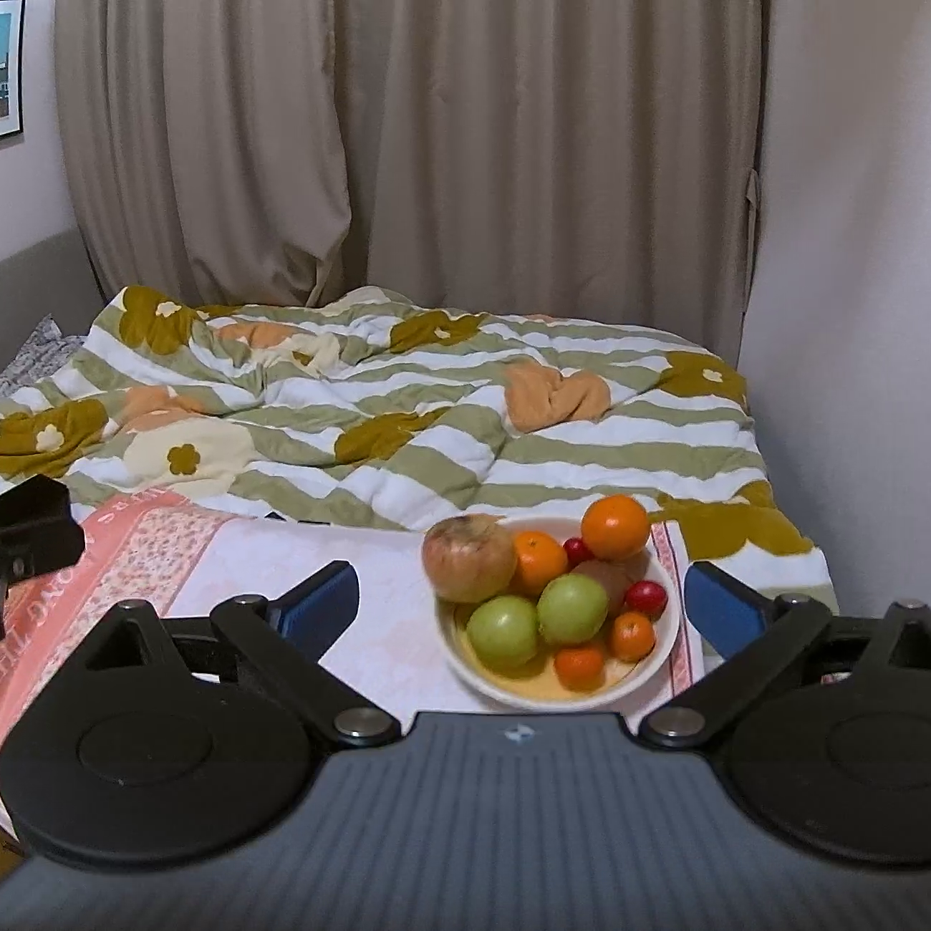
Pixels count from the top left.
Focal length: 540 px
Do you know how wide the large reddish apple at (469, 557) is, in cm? around 7.1 centimeters
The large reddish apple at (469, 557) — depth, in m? around 0.377 meters
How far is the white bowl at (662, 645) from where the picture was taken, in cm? around 37.7 centimeters
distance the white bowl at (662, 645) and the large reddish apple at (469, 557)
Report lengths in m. around 0.162 meters
